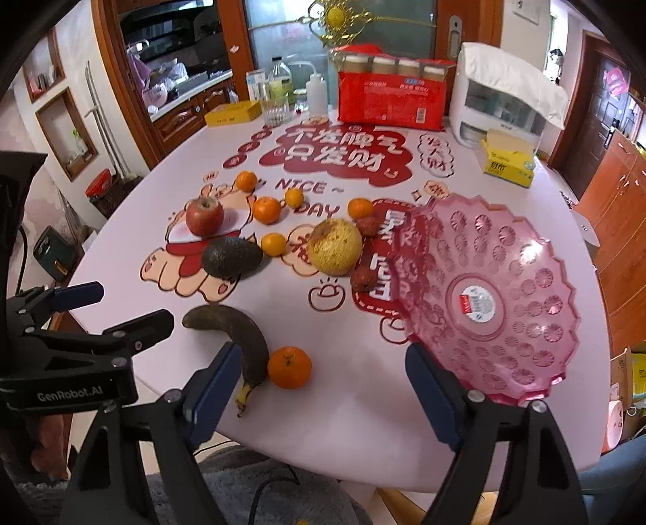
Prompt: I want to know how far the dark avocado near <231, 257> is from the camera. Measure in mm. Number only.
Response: 290

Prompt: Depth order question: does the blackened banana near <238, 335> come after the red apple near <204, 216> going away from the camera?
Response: Nope.

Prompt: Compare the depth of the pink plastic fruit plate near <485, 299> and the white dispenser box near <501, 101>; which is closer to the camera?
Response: pink plastic fruit plate

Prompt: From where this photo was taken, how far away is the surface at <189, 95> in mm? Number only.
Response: 1138

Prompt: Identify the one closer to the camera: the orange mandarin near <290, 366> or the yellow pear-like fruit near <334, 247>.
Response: orange mandarin

